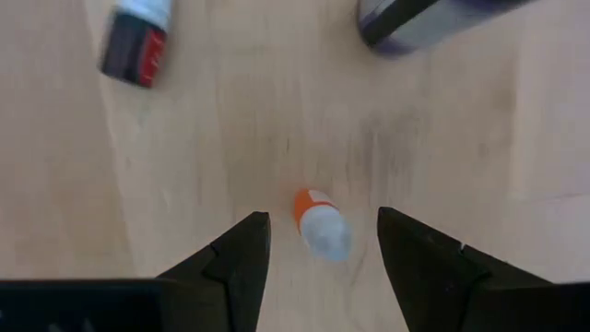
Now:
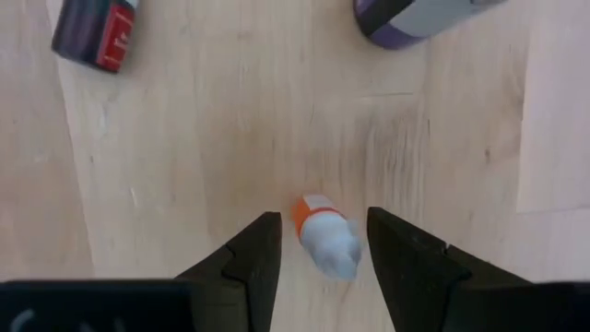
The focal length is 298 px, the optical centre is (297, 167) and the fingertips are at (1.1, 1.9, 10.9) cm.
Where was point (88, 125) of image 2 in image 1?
[125, 133]
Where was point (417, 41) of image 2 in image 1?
[416, 52]
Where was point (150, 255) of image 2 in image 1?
[177, 246]
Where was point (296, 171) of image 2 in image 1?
[307, 170]
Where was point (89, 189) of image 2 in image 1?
[127, 189]
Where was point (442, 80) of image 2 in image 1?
[439, 85]
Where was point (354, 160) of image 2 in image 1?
[359, 158]
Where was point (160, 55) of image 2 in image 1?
[187, 71]
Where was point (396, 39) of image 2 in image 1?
[398, 49]
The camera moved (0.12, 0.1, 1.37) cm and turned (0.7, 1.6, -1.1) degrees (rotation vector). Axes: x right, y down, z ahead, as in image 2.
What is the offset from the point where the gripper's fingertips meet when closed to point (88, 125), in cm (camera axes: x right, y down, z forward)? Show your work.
Match in image 1: (125, 133)
Lens distortion: small
With the camera's turn undone = (125, 133) rotated by (-0.7, -1.6, 1.1) degrees = (115, 133)
Shift in x = 115 - 88 = 27 px
Pixels from centre = 115 - 297 = -182 px
Depth = (focal length * move right - pixels from centre * move ahead) / shift = (298 * 0.12 - (-182) * 1.37) / 27 = (35.76 - (-249.34)) / 27 = 285.1 / 27 = 10.6 cm
Right of the camera = (x - centre x) * depth / focal length = (88 - 297) * 10.6 / 298 = -7.4 cm
Down from the camera = (y - centre y) * depth / focal length = (125 - 167) * 10.6 / 298 = -1.5 cm
Offset = (right, down, depth) - fingertips = (-7.4, -1.5, 10.6) - (1.1, 1.9, 10.9) = (-8.5, -3.4, -0.3) cm
Between the fingers? no
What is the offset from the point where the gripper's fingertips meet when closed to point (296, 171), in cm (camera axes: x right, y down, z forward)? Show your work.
Match in image 1: (307, 170)
Lens distortion: small
With the camera's turn undone = (307, 170) rotated by (-0.7, -1.6, 1.1) degrees = (299, 174)
Shift in x = 299 - 296 = 3 px, too small to triangulate
Estimated depth ~ 11.5 cm
Right of the camera = (x - centre x) * depth / focal length = (296 - 297) * 11.5 / 298 = 0.0 cm
Down from the camera = (y - centre y) * depth / focal length = (171 - 167) * 11.5 / 298 = 0.2 cm
Offset = (right, down, depth) - fingertips = (0.0, 0.2, 11.5) - (1.1, 1.9, 10.9) = (-1.1, -1.7, 0.6) cm
Between the fingers? maybe
